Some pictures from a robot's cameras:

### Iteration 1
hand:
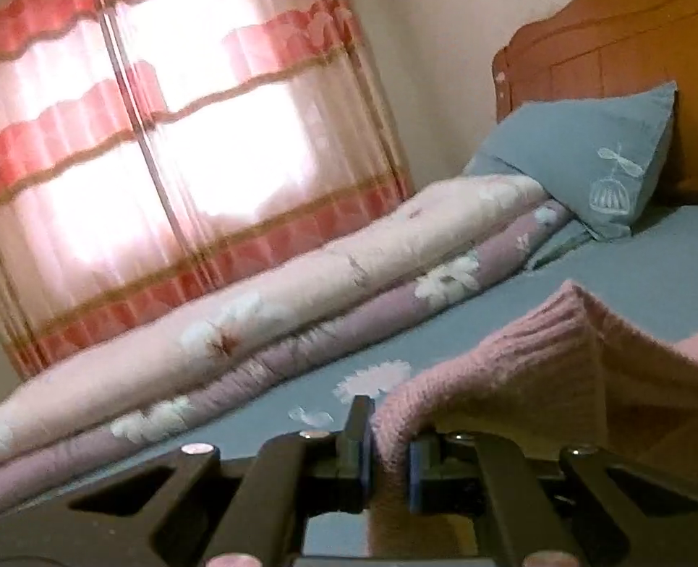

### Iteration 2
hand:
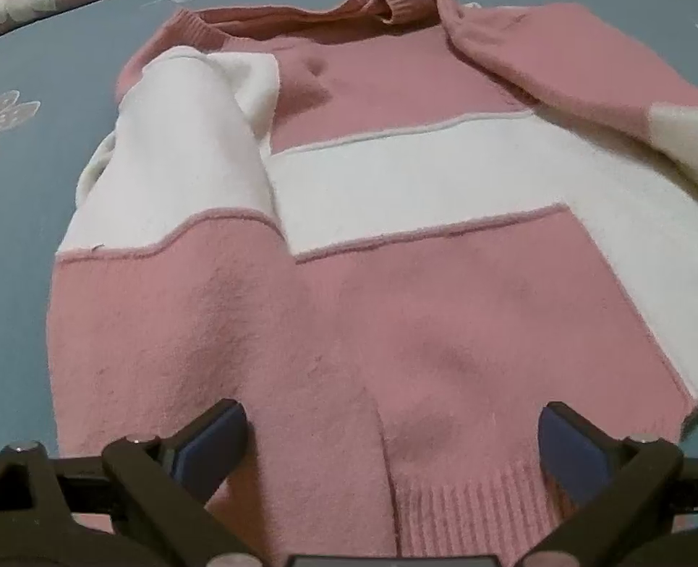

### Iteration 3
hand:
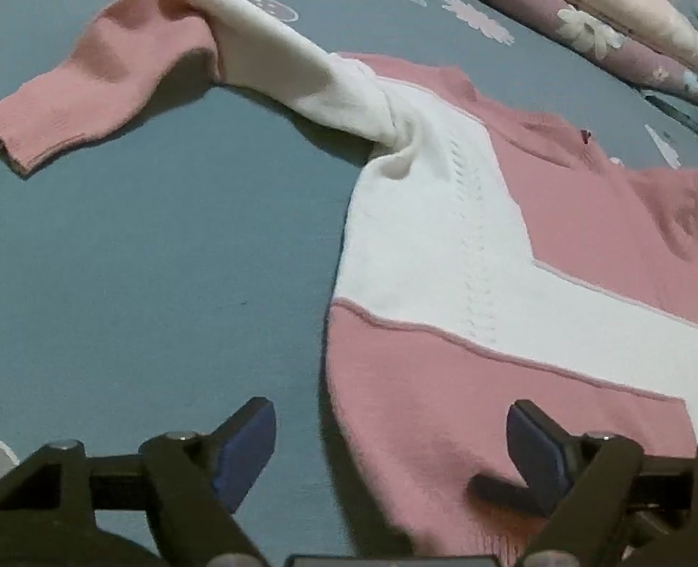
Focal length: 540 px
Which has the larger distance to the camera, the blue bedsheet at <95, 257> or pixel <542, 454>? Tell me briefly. the blue bedsheet at <95, 257>
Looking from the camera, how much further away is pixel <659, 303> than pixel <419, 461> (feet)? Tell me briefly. Pixel <659, 303> is farther by 0.6 feet.
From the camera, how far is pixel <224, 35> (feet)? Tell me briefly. I'd estimate 1.2 feet.
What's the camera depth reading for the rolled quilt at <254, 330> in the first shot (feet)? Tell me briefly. That's 3.7 feet.
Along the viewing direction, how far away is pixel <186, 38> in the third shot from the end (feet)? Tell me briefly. 7.7 feet, roughly.
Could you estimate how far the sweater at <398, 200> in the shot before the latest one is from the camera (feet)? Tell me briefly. Around 0.9 feet.
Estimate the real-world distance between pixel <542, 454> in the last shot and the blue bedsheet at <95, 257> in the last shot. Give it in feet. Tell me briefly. Just about 0.8 feet.
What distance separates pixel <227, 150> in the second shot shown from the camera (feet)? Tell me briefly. 0.8 feet from the camera.
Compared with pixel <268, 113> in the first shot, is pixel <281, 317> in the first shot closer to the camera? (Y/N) Y.
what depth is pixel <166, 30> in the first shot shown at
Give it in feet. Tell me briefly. Around 7.6 feet.
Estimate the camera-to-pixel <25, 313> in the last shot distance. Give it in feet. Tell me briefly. The camera is 0.7 feet from pixel <25, 313> in the last shot.
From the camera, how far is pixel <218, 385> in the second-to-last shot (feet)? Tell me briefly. It's about 0.5 feet away.
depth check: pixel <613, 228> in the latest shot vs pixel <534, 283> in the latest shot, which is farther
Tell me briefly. Looks like pixel <613, 228> in the latest shot.
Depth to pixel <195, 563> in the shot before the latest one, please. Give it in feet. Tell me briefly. Depth: 0.2 feet.
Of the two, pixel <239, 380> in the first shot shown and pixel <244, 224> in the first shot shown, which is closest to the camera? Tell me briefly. Pixel <239, 380> in the first shot shown, it seems.
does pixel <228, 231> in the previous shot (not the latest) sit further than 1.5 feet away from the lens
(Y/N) N.
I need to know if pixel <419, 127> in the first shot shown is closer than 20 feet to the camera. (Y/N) Y.
